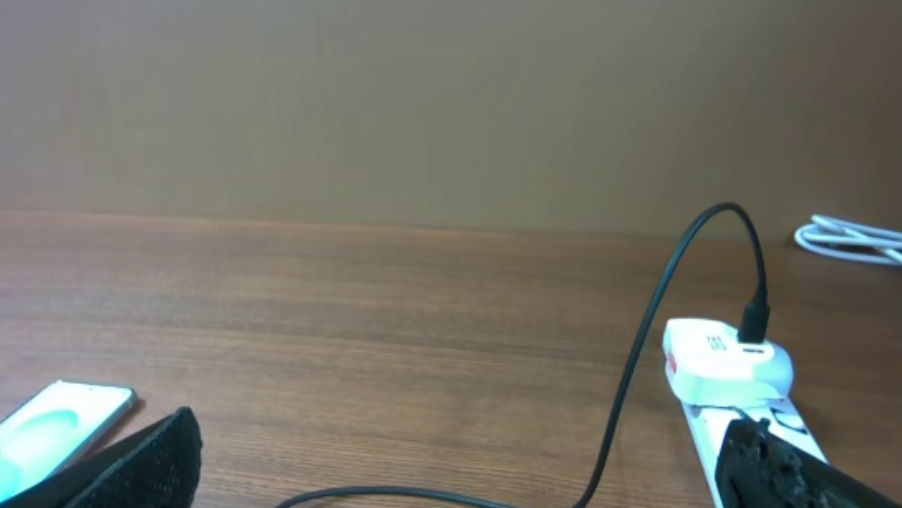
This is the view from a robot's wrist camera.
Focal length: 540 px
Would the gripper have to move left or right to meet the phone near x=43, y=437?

left

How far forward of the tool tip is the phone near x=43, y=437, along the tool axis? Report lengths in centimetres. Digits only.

17.9

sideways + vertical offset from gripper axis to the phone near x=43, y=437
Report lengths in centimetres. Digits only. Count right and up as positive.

(-26.1, -17.5)

